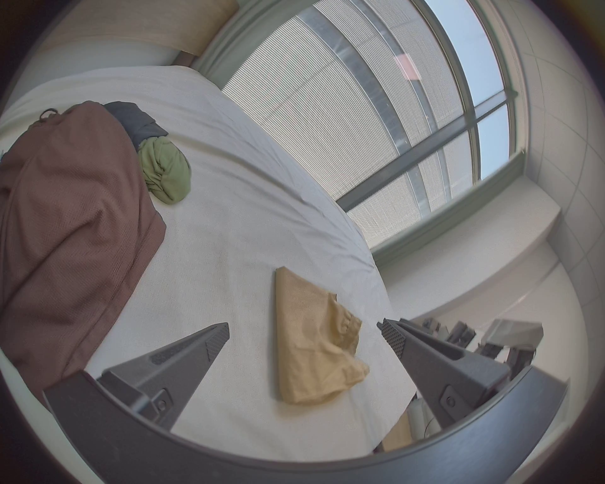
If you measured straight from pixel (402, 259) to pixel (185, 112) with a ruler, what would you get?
~2.334 meters
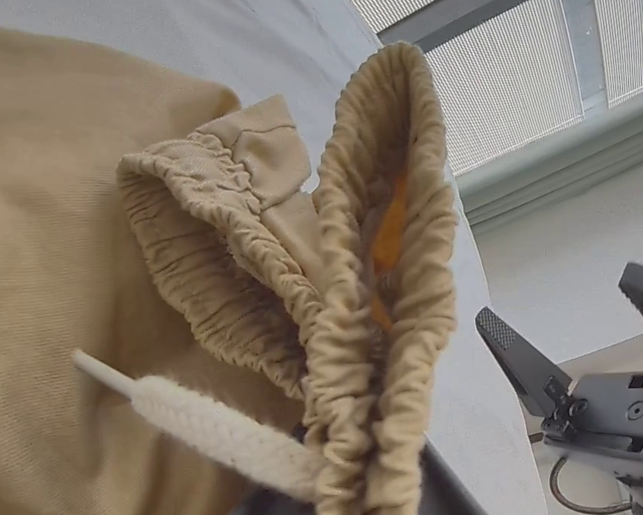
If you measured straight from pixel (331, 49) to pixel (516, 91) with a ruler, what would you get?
~1.127 meters
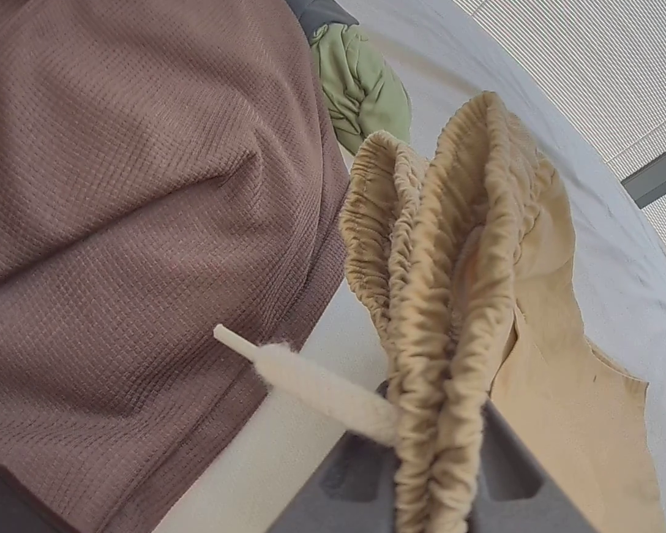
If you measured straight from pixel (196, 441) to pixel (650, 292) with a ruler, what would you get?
~0.856 meters
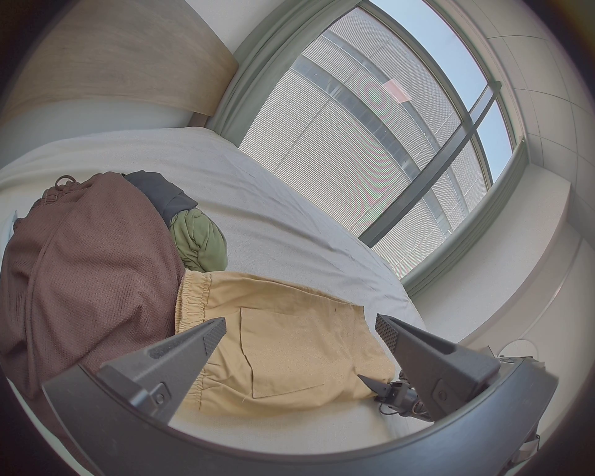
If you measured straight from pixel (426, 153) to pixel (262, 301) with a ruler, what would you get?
~1.725 meters
